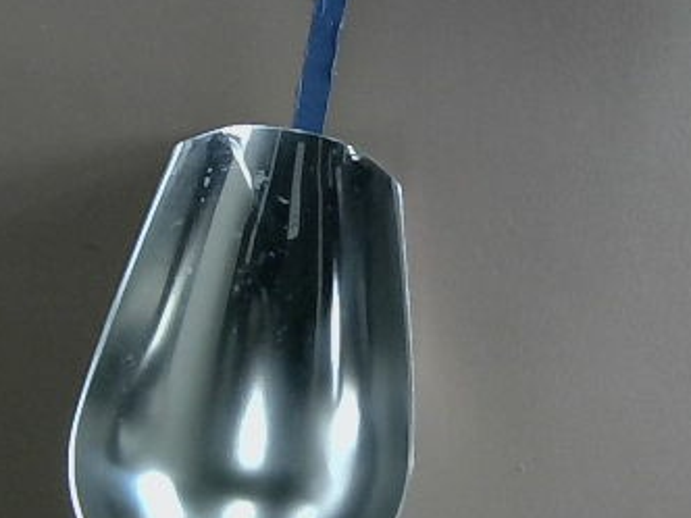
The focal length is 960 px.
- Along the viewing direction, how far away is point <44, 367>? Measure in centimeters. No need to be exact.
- About 32 centimeters.
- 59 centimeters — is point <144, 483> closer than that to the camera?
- yes
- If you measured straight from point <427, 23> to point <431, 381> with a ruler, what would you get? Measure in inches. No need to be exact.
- Close to 5 inches.
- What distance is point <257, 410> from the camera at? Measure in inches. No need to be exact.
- 11 inches or so.
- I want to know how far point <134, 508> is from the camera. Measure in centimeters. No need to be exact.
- I'd estimate 28 centimeters.
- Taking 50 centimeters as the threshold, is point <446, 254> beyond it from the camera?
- no
